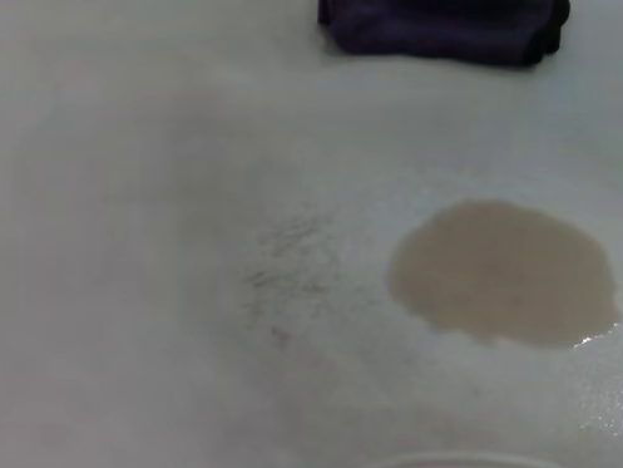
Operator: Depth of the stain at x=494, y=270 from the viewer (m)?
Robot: 0.329 m
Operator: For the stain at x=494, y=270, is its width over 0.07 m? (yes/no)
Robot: yes
